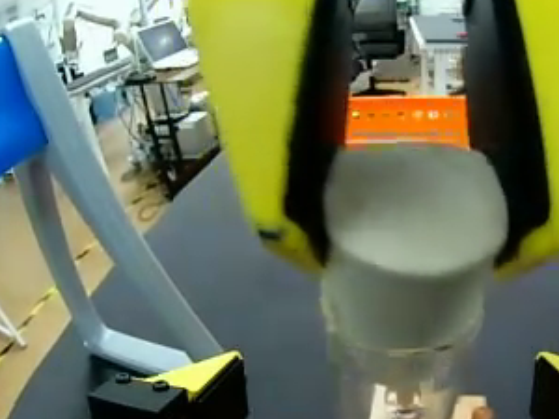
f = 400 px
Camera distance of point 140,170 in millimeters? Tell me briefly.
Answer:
Around 2852 mm.
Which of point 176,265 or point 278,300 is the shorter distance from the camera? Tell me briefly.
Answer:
Should be point 278,300.
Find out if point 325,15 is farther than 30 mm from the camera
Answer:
Yes
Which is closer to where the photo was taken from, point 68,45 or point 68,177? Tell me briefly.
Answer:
Looks like point 68,177.
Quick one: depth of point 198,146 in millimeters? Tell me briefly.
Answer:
Looks like 2561 mm.
